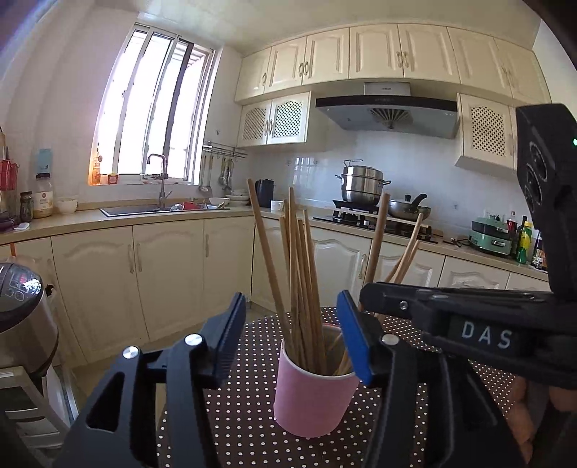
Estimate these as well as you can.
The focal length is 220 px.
The extra depth of the spot at [390, 72] over the dotted table @ [245, 425] is 3.0 ft.
The distance between the lens and the spot at [254, 164] is 7.6 ft.
From the lens, the pink cup @ [312, 392] is about 0.5 ft away.
From the lens, the spot at [436, 167] is about 4.6 ft away.
The camera is separated from the spot at [257, 152] by 7.4 ft.
